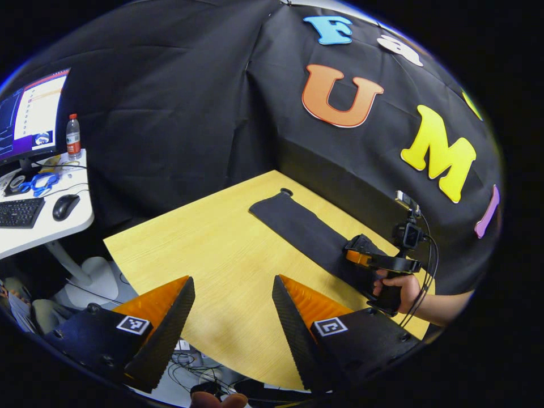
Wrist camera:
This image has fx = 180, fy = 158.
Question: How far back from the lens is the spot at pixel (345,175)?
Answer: 0.657 m

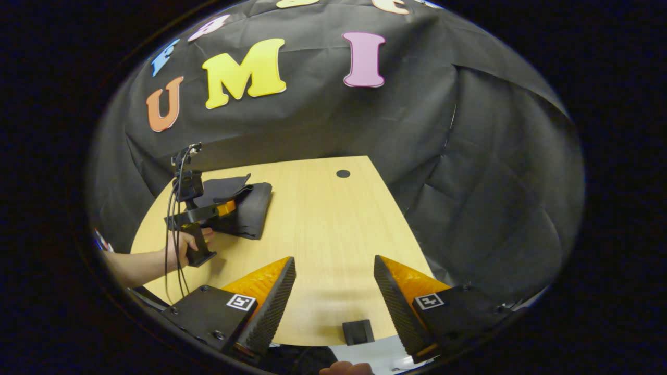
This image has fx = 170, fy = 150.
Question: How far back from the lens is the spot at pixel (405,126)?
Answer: 0.611 m

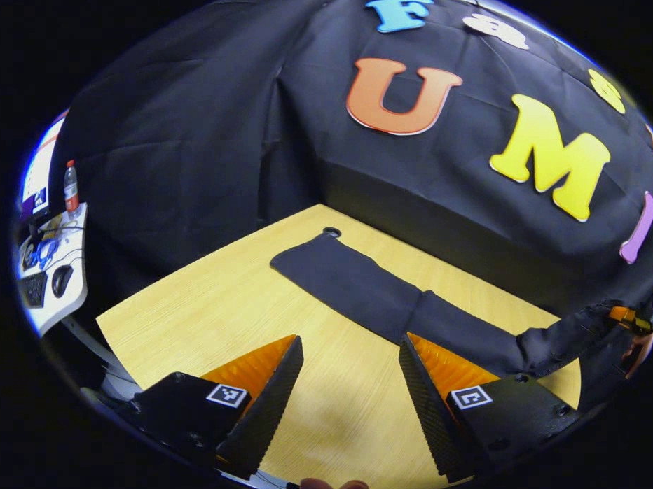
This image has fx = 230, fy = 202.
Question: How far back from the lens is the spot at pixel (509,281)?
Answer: 0.519 m

